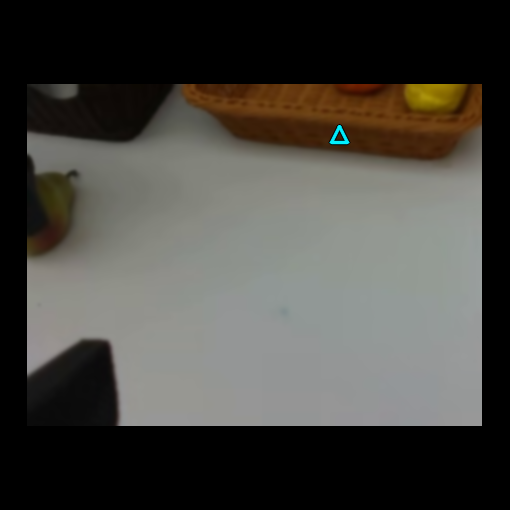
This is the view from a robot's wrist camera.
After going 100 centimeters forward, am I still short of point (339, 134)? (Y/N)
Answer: N
